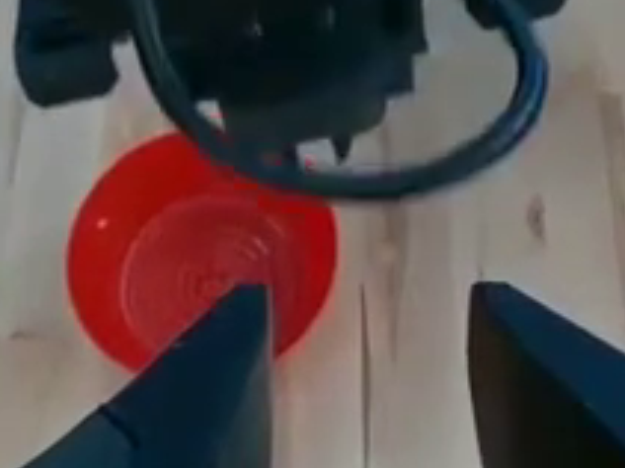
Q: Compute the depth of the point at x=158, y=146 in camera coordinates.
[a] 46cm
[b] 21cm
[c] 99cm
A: [a] 46cm
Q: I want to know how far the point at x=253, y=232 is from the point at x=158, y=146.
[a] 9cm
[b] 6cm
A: [b] 6cm
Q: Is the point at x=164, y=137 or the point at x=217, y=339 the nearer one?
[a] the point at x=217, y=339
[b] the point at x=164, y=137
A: [a] the point at x=217, y=339
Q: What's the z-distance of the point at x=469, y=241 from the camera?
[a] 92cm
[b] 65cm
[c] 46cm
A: [c] 46cm
